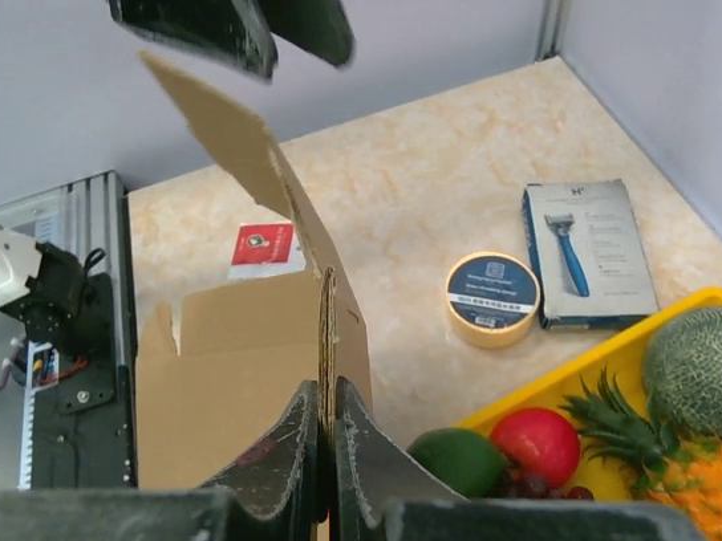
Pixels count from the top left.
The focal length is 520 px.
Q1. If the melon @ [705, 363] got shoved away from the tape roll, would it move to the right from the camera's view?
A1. Yes

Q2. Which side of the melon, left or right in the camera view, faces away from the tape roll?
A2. Right

